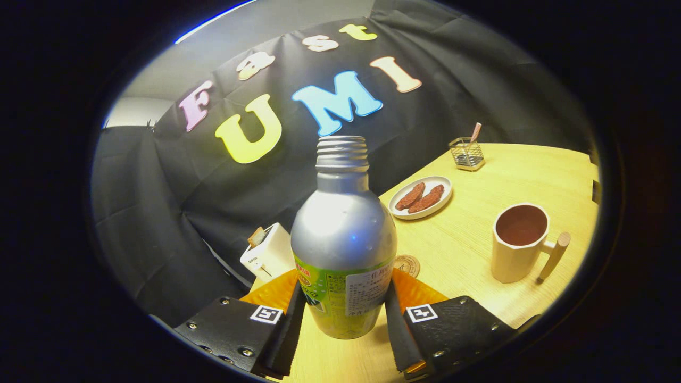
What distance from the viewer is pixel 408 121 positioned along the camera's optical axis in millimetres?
734

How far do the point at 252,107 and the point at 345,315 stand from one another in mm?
892

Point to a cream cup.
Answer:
(519, 241)

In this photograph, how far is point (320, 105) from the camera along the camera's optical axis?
665 millimetres

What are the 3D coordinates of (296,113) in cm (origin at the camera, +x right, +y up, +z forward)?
(-21.5, 42.6, 65.6)

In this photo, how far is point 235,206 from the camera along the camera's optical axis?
2.242 feet

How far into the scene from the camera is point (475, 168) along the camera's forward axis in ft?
1.512

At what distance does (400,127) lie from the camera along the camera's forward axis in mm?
735

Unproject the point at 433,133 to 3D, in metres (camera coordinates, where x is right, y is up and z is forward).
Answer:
(0.454, 0.387, 0.762)

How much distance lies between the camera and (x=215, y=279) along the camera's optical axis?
23.69 inches

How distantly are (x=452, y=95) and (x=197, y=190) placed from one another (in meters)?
1.488

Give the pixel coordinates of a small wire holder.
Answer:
(467,155)

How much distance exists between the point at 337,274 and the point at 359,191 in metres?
0.050

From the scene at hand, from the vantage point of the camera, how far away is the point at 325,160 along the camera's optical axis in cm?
8.4

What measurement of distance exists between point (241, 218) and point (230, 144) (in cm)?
39.5

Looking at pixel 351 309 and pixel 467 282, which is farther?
pixel 467 282

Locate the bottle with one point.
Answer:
[342, 239]

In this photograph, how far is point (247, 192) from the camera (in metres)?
0.684

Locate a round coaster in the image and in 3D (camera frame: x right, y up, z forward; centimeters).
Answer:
(407, 264), at (12.9, -15.6, 32.4)

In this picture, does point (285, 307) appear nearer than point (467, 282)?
Yes

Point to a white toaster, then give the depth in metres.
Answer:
(268, 252), 0.388 metres

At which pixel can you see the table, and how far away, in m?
[478, 250], 0.247 m

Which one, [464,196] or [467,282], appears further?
[464,196]
